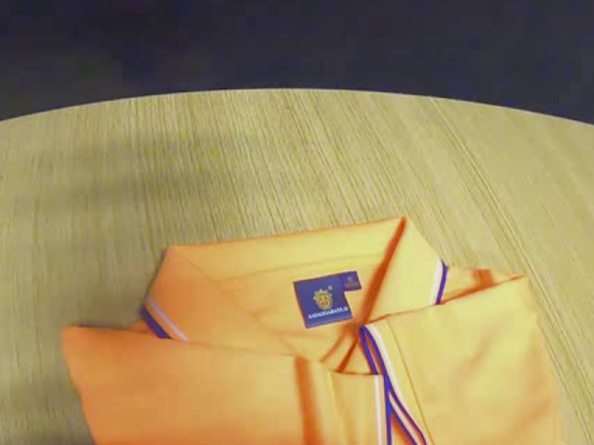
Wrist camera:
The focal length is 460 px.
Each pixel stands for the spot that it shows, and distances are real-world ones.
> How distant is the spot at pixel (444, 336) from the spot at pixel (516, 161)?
~0.248 m.
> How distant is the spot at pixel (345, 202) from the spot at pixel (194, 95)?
~0.163 m.
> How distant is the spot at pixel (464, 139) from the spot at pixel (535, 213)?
~0.104 m.
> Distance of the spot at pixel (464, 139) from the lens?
~0.401 m.
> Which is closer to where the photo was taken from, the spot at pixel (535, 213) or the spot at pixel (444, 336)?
The spot at pixel (444, 336).
